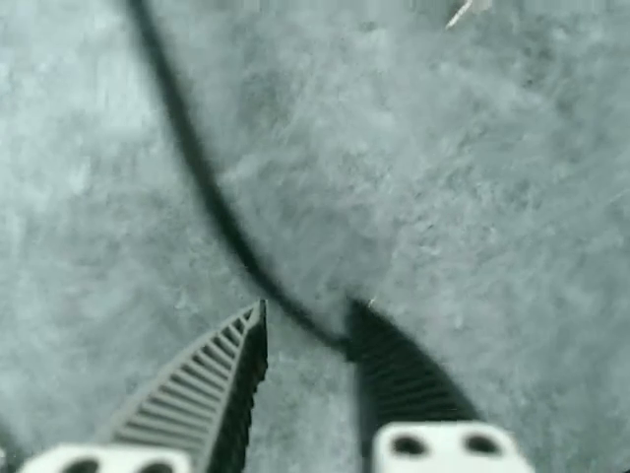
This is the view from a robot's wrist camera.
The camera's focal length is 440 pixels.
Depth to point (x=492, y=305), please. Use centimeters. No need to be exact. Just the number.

16

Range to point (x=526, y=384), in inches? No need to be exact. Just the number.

6

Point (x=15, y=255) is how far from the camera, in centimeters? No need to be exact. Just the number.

13

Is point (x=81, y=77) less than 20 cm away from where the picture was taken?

yep

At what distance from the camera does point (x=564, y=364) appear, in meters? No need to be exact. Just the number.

0.16

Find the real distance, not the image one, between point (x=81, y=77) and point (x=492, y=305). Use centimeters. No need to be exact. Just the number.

15

